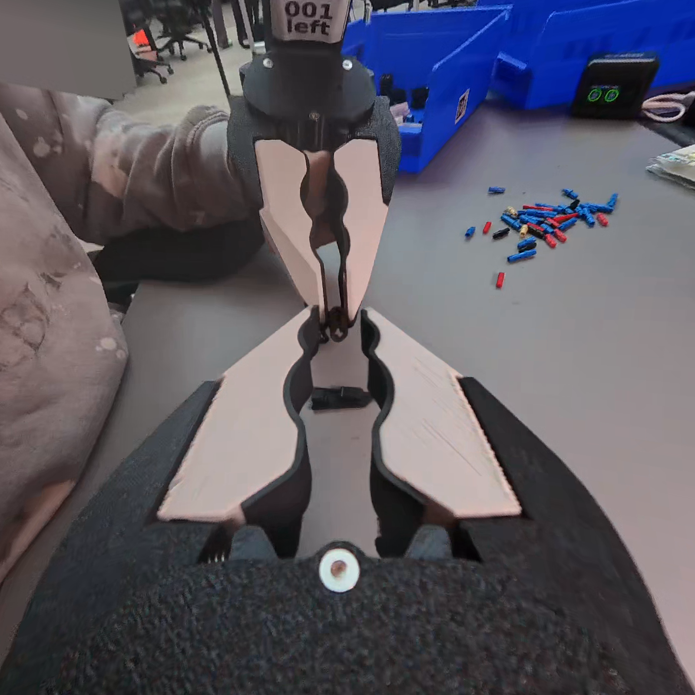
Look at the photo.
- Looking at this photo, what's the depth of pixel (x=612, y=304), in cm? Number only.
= 25.4
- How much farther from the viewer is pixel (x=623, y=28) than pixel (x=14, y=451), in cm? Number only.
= 25.2
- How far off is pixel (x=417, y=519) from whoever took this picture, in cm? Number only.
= 6.9
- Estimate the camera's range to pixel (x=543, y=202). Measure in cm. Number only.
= 34.5
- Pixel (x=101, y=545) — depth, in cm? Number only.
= 5.8
